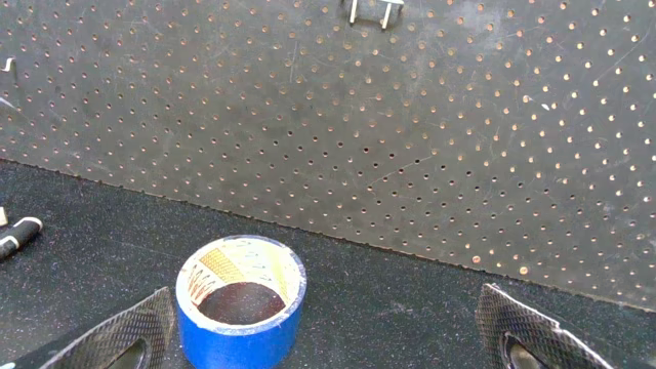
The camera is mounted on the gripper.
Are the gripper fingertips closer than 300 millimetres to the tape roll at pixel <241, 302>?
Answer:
Yes
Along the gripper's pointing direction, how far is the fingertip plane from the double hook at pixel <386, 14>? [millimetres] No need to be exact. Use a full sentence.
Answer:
Along the gripper's pointing direction, the double hook at pixel <386, 14> lies ahead of the fingertips by 244 millimetres.
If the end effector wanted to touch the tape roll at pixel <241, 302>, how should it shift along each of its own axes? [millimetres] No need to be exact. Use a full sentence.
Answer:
Using the gripper's own axes, the move from the fingertips to the tape roll at pixel <241, 302> is 73 millimetres left, 141 millimetres down and 124 millimetres forward.
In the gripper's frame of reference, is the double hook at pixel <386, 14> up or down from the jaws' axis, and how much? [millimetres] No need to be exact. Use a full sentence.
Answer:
On the wrist cam picture, the double hook at pixel <386, 14> is away from where the fingers aim, vertically, by 69 millimetres up.
